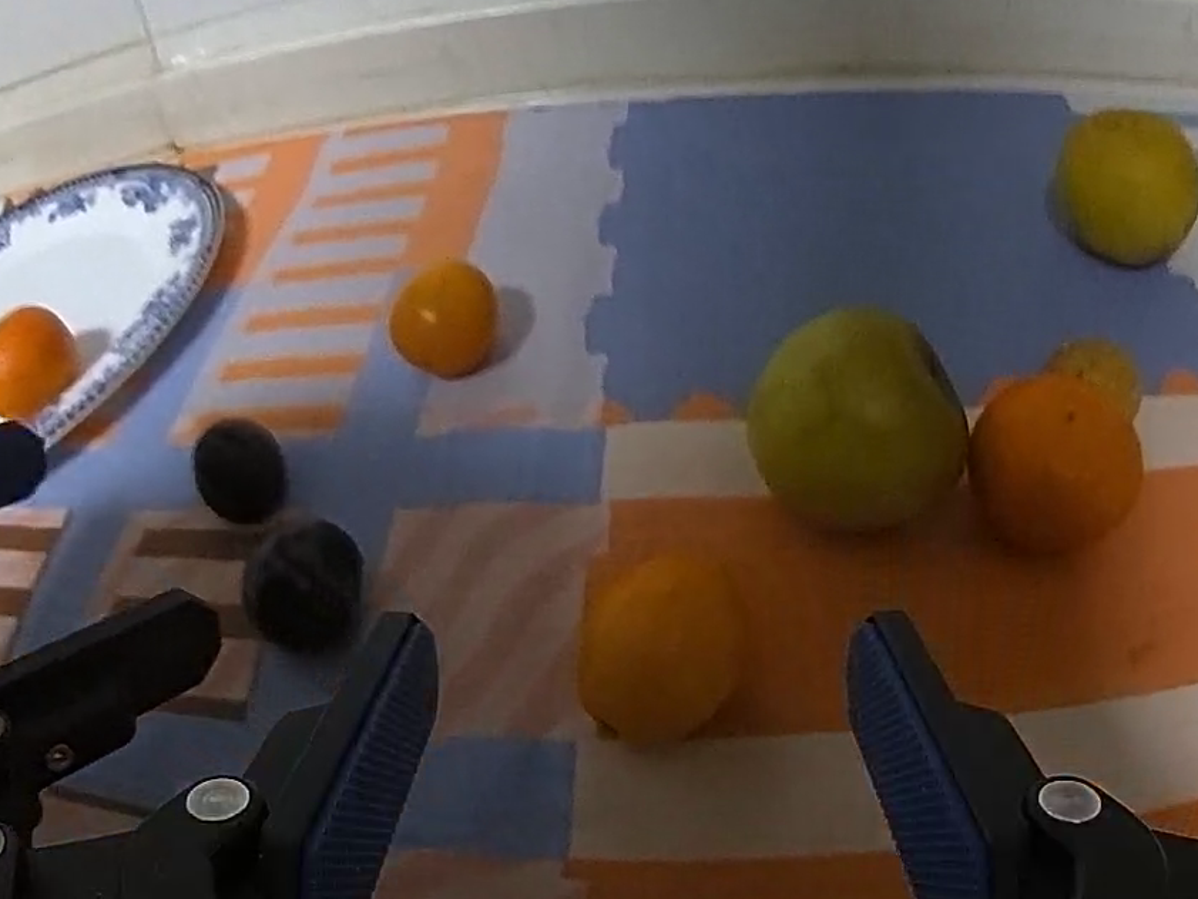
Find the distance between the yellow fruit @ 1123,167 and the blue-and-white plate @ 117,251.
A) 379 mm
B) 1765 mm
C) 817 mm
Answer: A
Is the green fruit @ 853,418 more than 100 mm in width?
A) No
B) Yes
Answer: A
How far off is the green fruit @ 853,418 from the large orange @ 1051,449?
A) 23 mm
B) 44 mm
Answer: B
